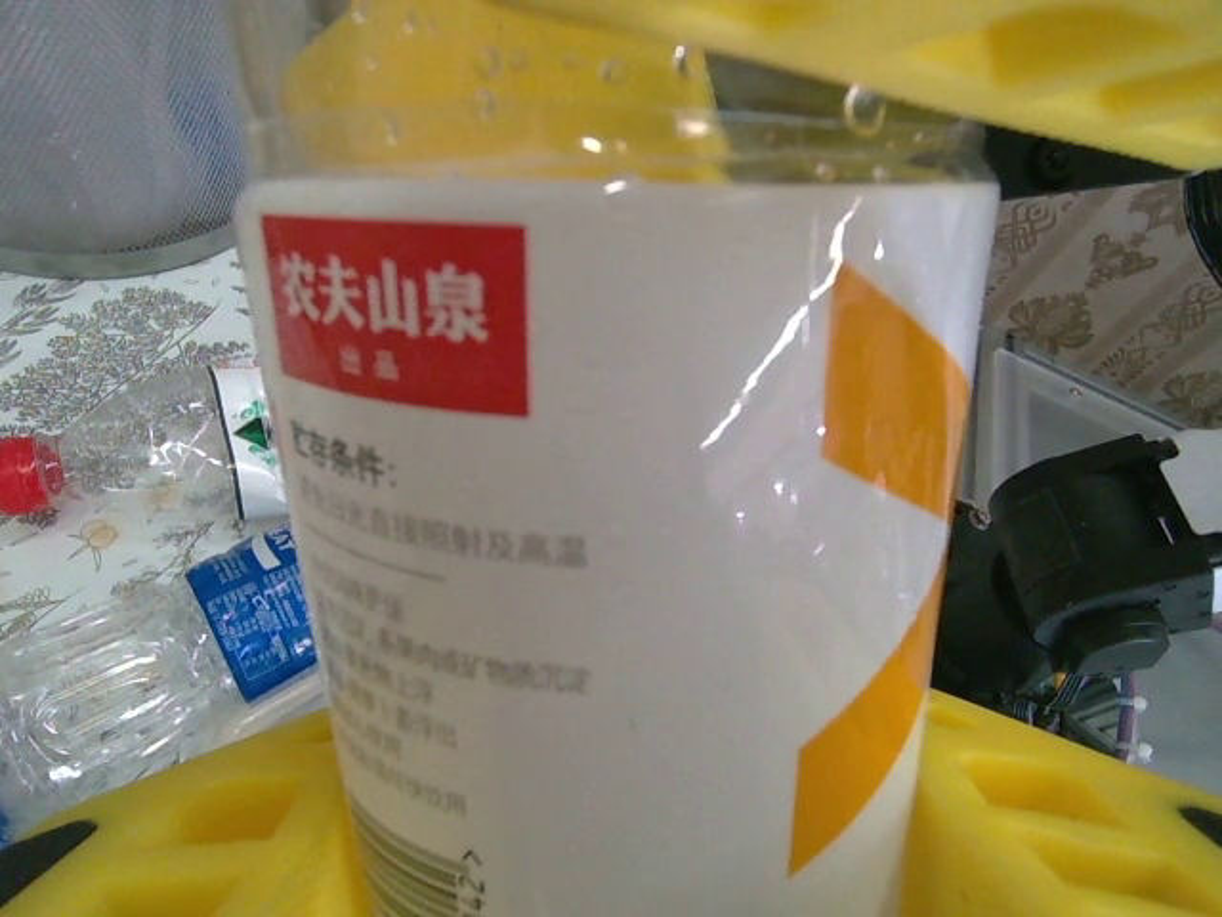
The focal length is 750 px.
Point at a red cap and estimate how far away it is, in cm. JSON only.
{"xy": [23, 474], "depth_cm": 29.5}
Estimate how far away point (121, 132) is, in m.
0.350
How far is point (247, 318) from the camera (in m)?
0.415
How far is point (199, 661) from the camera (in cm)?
25.7
